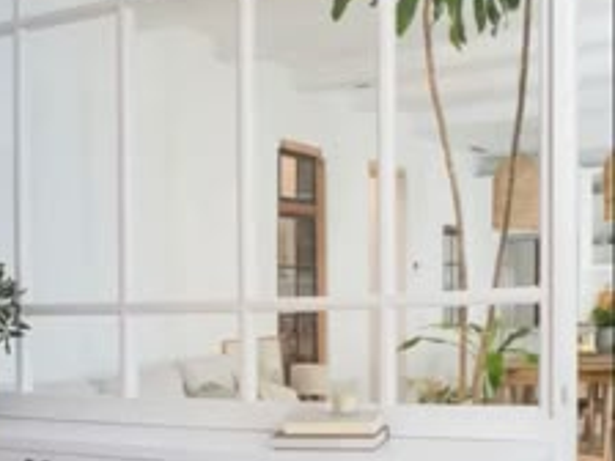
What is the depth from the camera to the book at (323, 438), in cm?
233.2
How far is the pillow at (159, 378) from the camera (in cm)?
452.0
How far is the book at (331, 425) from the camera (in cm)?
236.9
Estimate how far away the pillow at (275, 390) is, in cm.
343.0
